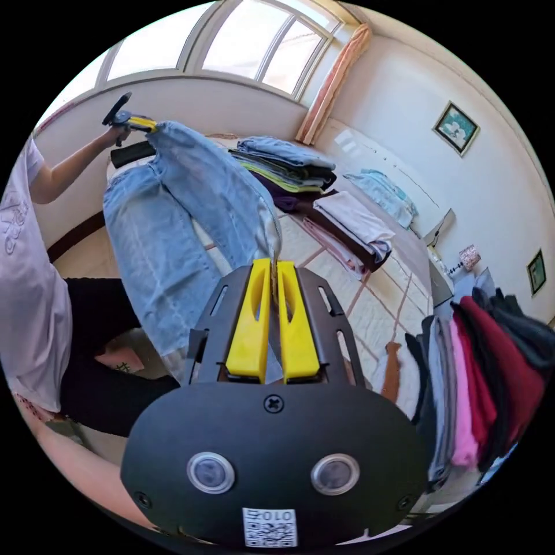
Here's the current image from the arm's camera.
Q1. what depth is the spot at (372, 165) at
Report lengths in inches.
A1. Around 56.2 in.

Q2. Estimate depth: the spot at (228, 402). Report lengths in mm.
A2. Around 44 mm.

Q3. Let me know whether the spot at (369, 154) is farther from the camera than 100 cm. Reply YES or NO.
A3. YES.

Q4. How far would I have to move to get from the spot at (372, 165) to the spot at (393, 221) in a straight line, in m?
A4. Around 0.862 m.

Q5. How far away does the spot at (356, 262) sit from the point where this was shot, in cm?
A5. Around 53.9 cm.

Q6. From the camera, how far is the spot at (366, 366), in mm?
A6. Around 378 mm.

